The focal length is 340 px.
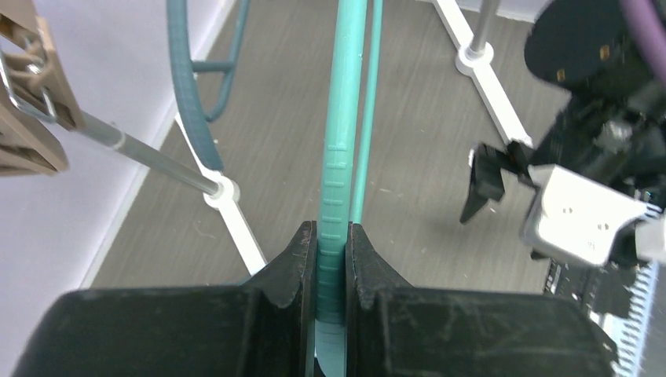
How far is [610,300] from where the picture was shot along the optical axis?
472 millimetres

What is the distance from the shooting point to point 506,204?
20.87 inches

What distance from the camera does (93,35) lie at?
1.666ft

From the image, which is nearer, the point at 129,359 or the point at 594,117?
the point at 129,359

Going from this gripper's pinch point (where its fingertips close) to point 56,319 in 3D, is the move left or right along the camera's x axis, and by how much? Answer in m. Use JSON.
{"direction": "left", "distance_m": 0.024}

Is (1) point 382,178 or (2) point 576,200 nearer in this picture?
(2) point 576,200

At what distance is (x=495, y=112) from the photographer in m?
0.55

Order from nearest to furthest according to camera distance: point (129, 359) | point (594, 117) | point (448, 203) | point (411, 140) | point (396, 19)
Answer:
point (129, 359), point (594, 117), point (448, 203), point (411, 140), point (396, 19)

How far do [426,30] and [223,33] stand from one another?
0.41m

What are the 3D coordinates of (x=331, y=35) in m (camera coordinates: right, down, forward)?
(-0.002, -0.303, 0.661)

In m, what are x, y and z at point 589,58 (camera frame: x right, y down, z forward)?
(0.138, -0.071, 0.181)

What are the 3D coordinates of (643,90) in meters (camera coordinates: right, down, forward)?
(0.184, -0.059, 0.198)

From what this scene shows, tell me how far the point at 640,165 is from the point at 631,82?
73 mm

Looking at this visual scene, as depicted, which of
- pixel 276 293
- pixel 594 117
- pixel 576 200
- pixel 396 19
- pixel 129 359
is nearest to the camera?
pixel 129 359

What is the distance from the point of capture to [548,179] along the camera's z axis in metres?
0.21

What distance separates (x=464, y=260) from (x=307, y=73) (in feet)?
1.42

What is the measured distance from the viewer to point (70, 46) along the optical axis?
0.48m

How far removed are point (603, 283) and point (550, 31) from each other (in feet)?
1.45

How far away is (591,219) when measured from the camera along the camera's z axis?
0.19m

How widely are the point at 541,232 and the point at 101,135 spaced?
1.294 feet

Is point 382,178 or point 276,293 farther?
point 382,178

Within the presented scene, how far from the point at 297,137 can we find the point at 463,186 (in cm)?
29.8

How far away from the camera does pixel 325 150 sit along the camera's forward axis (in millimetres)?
114

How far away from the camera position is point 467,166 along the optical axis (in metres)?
0.55

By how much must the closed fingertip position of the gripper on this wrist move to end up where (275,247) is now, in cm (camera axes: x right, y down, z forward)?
(-9.4, 7.8, 42.1)

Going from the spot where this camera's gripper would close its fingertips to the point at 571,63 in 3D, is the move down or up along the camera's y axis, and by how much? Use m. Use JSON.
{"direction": "up", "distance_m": 0.089}

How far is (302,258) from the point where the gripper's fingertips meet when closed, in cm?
5.0
